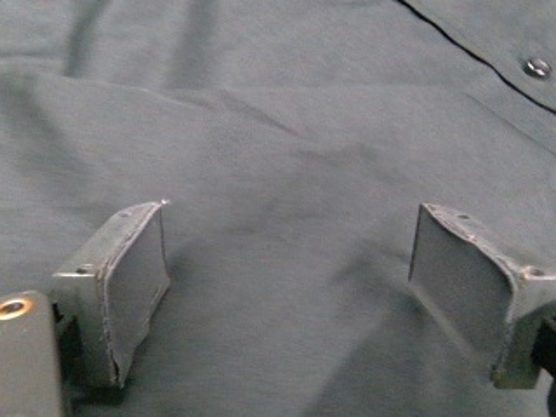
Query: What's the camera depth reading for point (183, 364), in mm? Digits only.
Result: 114
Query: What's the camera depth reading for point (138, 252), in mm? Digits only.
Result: 80
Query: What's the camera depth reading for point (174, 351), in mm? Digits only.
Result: 110
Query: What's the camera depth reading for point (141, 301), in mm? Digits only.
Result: 83
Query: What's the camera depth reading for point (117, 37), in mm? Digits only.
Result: 164
